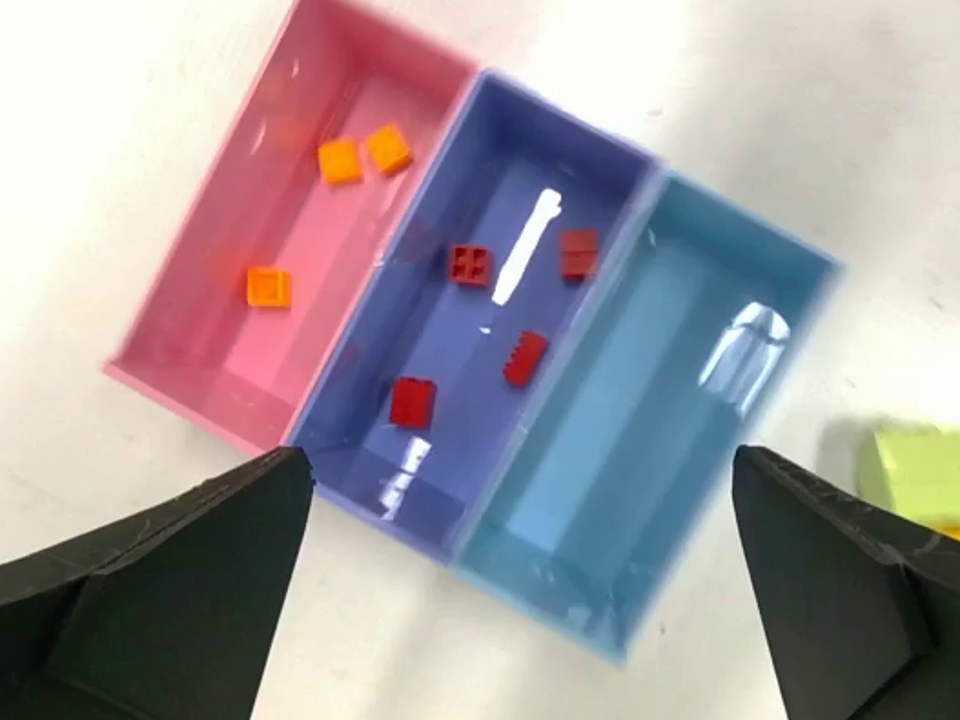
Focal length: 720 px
Is it left or right that the pink bin at (234,365) needs to move in order to be horizontally centred in the image? right
The orange brick at (390,154) needs to end up where the pink bin at (234,365) is; how far left/right, up/down and forward/back should it go by the camera's axes? left: 77mm, then down: 94mm, then forward: 16mm
